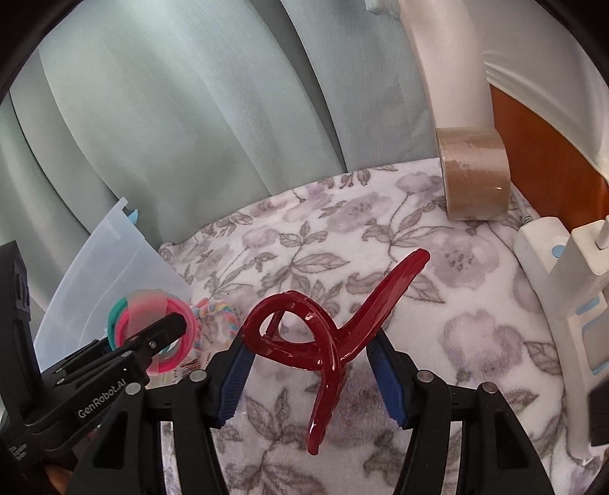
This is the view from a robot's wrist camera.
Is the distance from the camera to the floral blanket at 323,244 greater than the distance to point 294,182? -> no
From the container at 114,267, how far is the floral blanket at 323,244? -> 236 millimeters
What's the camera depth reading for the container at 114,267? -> 190 millimeters
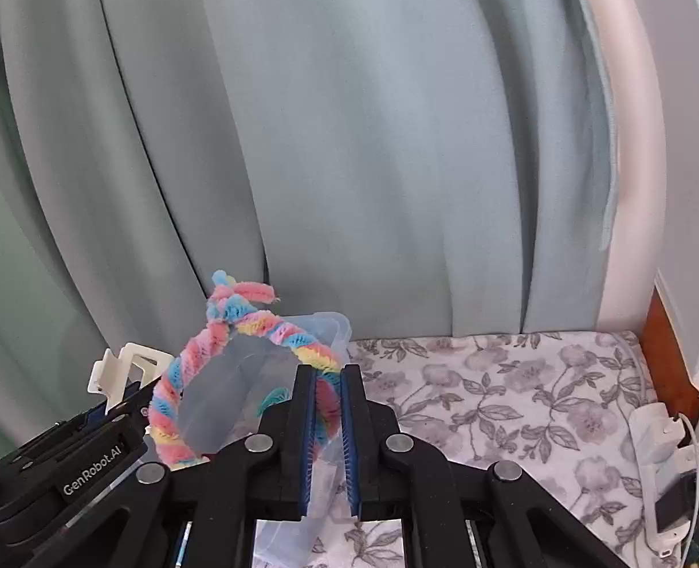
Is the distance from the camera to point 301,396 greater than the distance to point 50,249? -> no
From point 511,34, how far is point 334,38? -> 193 millimeters
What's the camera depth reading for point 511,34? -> 275 millimeters
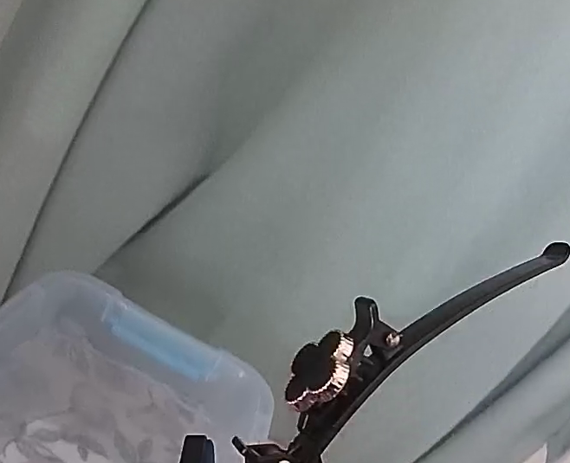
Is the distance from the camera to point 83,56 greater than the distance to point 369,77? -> no
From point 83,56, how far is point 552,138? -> 377 millimeters
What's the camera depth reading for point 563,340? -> 482 millimeters
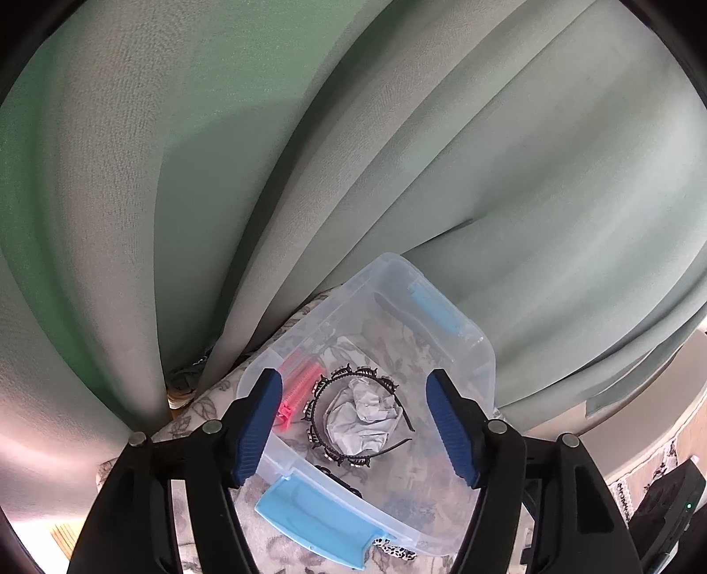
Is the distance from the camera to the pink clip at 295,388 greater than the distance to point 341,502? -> yes
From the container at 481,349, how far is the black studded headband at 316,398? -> 232 millimeters
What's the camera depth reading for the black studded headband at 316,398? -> 313 millimeters
